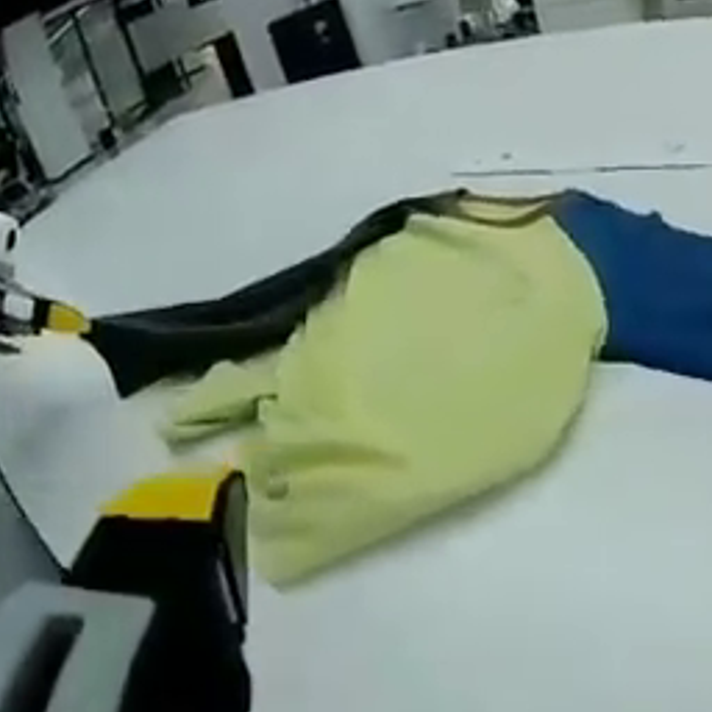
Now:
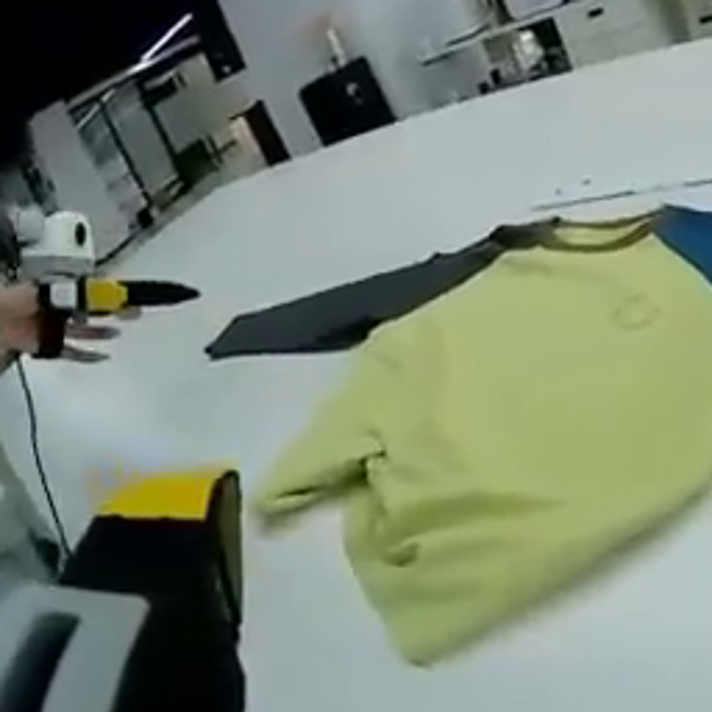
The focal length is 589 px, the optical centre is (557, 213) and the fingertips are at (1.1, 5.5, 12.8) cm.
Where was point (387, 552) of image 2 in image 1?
[266, 486]
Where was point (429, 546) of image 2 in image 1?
[296, 485]
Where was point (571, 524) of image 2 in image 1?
[415, 482]
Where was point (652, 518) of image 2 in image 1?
[483, 487]
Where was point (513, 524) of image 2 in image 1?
[365, 474]
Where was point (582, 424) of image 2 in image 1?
[445, 390]
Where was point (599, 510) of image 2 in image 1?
[440, 473]
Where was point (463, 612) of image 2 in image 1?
[316, 547]
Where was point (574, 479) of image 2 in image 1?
[426, 441]
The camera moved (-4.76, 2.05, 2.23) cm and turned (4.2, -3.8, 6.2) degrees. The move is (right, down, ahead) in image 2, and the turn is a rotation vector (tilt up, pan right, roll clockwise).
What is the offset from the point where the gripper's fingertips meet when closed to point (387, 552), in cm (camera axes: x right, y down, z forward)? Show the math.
Same point in image 1: (266, 486)
Lens distortion: too large to triangulate
Depth by eye ≈ 28.0 cm
Right of the camera ≈ -9.5 cm
Down from the camera ≈ 18.9 cm
Offset = (right, down, depth) - fingertips = (-9.5, 18.9, 28.0) - (1.1, 5.5, 12.8) = (-10.6, 13.4, 15.2) cm
Between the fingers? no
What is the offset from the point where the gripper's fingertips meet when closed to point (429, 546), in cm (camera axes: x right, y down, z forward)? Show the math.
Same point in image 1: (296, 485)
Lens distortion: too large to triangulate
Depth by eye ≈ 25.9 cm
Right of the camera ≈ -6.5 cm
Down from the camera ≈ 16.9 cm
Offset = (right, down, depth) - fingertips = (-6.5, 16.9, 25.9) - (1.1, 5.5, 12.8) = (-7.6, 11.4, 13.1) cm
Between the fingers? no
